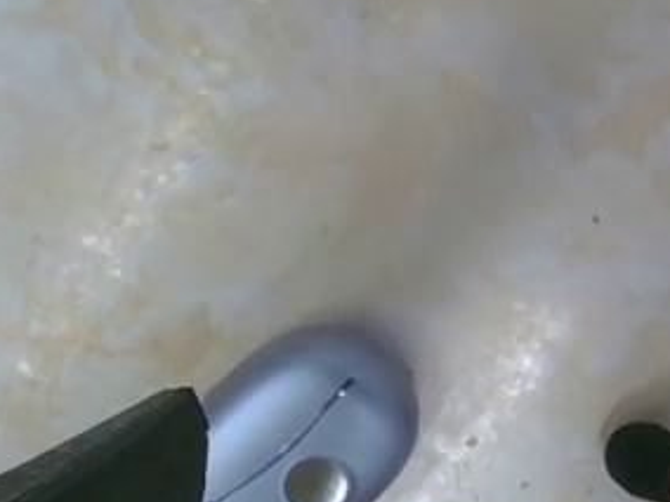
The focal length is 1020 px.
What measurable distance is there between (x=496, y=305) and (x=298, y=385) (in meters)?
0.056

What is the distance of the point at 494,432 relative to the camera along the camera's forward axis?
27.3cm

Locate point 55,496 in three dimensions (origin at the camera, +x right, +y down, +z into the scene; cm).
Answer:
(-2.7, 2.4, 10.7)

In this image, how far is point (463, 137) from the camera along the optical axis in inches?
10.26

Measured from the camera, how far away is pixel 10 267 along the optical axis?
274 mm

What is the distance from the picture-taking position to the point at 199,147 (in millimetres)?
266

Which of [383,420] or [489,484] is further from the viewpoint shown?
[489,484]

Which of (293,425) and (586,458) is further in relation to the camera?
(586,458)

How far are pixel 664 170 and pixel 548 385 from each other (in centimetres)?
6.5

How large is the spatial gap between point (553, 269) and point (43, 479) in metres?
0.178

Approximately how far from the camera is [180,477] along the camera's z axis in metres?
0.143

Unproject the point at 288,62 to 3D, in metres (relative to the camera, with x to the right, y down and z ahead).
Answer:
(-0.010, -0.047, 0.261)

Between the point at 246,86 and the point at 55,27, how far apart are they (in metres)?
0.047

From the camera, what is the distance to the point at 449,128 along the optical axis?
260 mm

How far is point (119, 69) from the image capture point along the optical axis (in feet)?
0.867

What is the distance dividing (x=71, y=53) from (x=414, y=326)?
107 mm

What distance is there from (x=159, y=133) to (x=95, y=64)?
2.2cm

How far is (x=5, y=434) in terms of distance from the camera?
28.2 cm

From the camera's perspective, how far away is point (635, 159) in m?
0.258

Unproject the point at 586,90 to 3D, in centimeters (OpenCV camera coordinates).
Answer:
(6.4, -4.1, 25.6)
